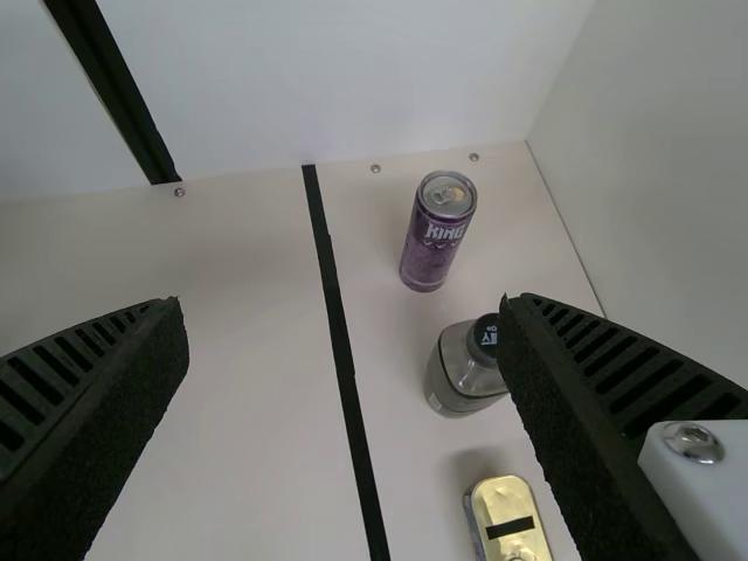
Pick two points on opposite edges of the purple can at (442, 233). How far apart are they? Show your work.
Physical span ≈ 5.0 cm
Opposite edges: (411, 223), (461, 239)
Span in the image = √((461 − 411)² + (239 − 223)²) = 52 px
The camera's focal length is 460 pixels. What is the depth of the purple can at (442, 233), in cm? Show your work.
Distance from the camera = focal length × physical span / span in the image = 460 × 5.0 / 52 = 44.2 cm
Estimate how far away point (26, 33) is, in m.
0.399
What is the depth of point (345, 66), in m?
0.492
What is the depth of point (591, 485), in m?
0.068
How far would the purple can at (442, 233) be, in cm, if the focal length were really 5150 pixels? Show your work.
Distance from the camera = focal length × physical span / span in the image = 5150 × 5.0 / 52 = 495.2 cm
